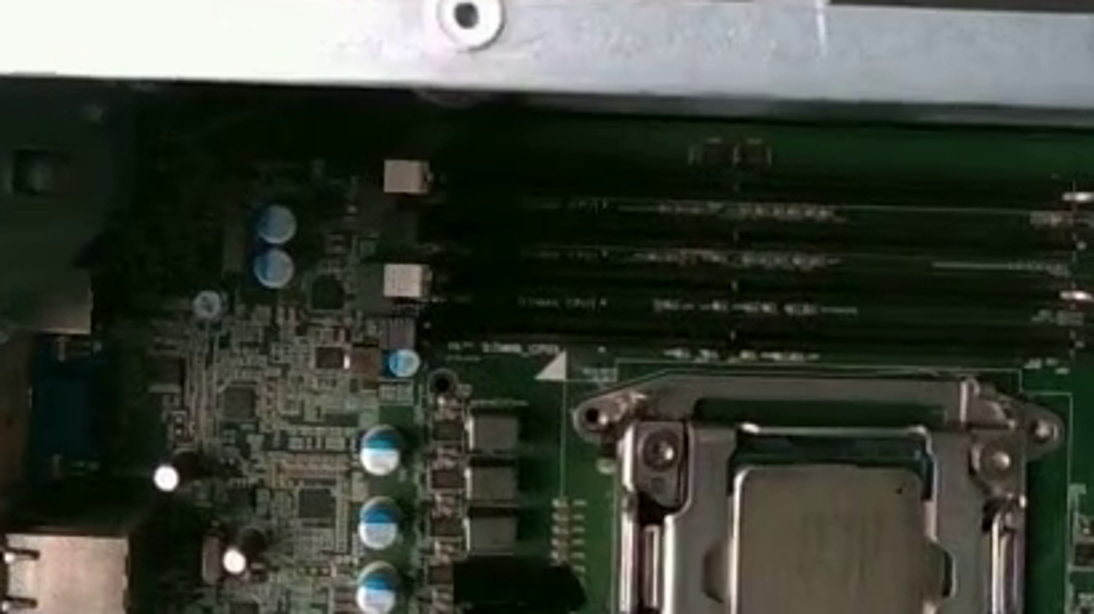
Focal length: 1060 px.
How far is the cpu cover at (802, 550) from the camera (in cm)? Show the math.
Physical size ≈ 8.5 cm
Edges: (613, 541), (1024, 562)
Apparent size = √((1024 − 613)² + (562 − 541)²) = 412 px
Depth = focal length × physical size / apparent size = 1060 × 8.5 / 412 = 21.9 cm
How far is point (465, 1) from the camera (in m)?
0.075
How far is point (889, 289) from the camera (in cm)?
22.0
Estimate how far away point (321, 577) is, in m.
0.222
